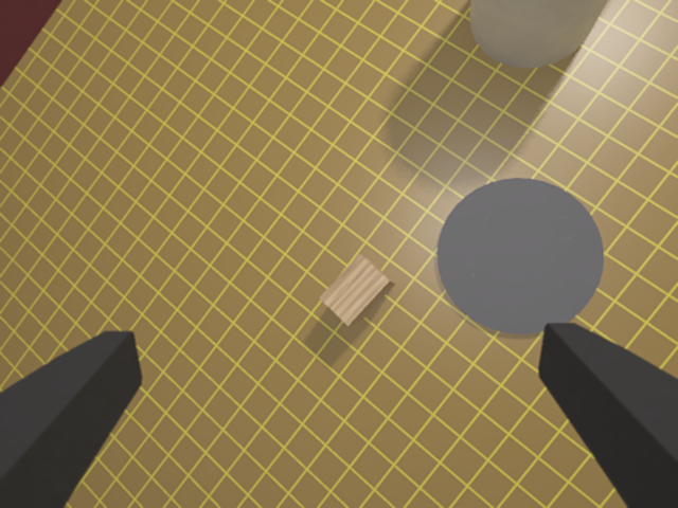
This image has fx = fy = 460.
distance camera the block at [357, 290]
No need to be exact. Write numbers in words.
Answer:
Twenty-seven centimetres
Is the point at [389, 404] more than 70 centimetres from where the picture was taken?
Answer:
No
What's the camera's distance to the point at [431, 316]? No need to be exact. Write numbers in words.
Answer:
Twenty-nine centimetres
